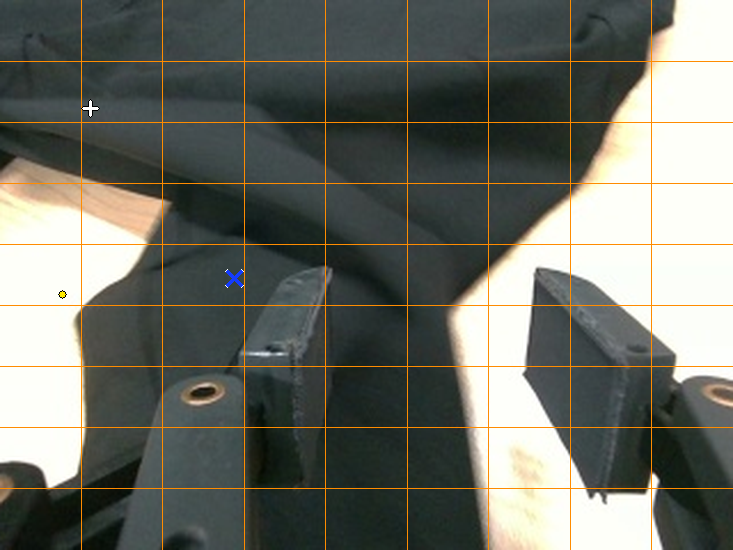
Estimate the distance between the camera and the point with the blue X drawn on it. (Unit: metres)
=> Approx. 0.18 m
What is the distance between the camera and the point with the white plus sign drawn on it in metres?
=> Approx. 0.19 m
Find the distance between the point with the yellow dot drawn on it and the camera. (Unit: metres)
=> Approx. 0.19 m
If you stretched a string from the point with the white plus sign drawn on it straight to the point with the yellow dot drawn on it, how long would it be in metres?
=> Approx. 0.07 m
